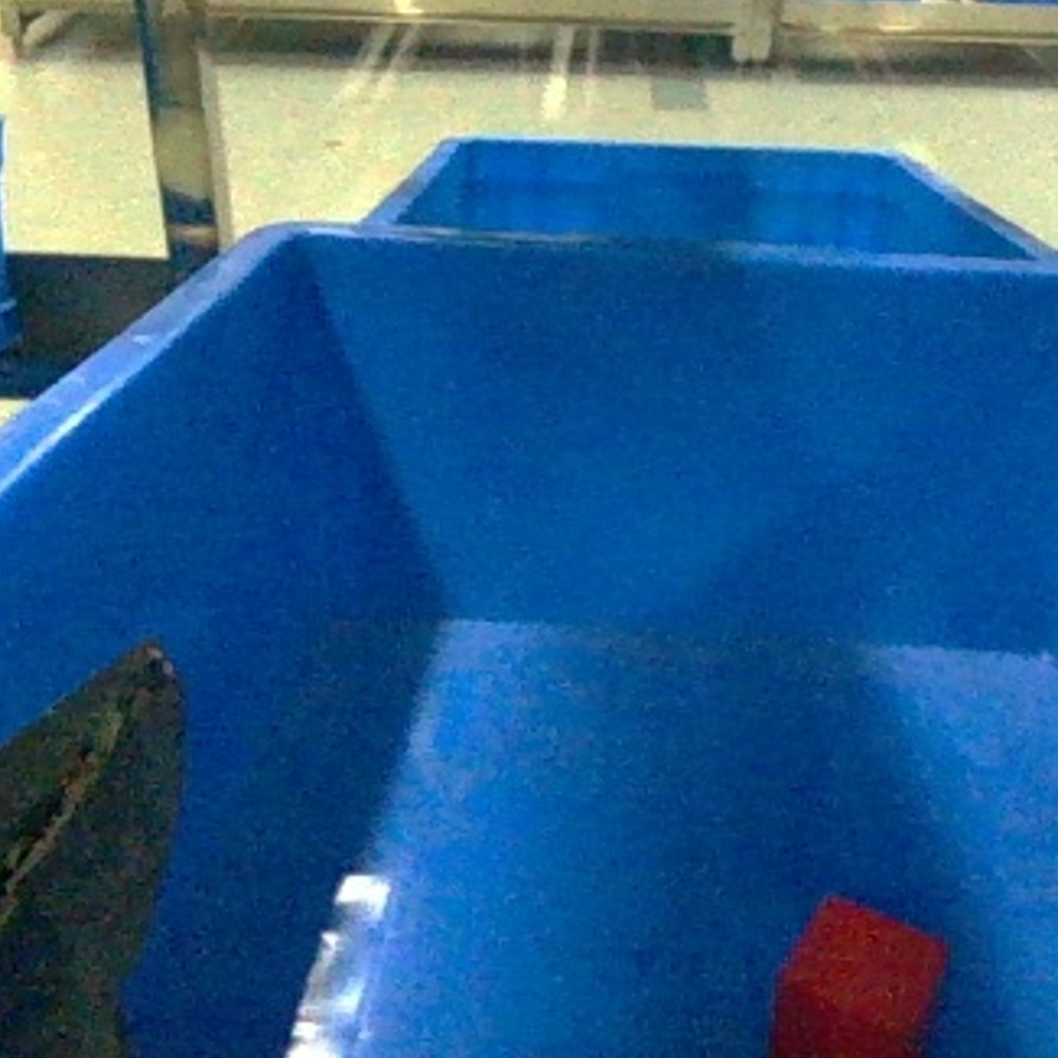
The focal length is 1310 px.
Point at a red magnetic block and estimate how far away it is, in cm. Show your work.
Position in the image: (857, 1014)
Opposite edges: (779, 985), (927, 1035)
Apparent span = √((927 − 779)² + (1035 − 985)²) = 156 px
Real span ≈ 3.8 cm
Distance = focal length × real span ÷ apparent span = 1310 × 3.8 ÷ 156 = 31.9 cm
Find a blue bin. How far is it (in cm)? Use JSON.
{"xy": [349, 441], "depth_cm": 53.6}
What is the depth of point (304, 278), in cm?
50.8
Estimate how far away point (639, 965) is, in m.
0.394
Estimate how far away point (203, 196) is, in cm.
91.3
